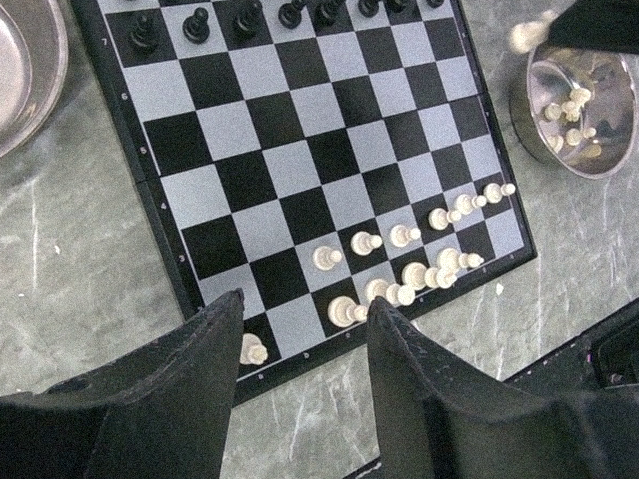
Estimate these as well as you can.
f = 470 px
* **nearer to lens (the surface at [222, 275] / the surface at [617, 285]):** the surface at [222, 275]
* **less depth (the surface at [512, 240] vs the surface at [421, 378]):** the surface at [421, 378]
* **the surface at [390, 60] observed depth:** 34.0 centimeters
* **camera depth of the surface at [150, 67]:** 27.1 centimeters
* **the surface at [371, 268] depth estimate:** 31.9 centimeters
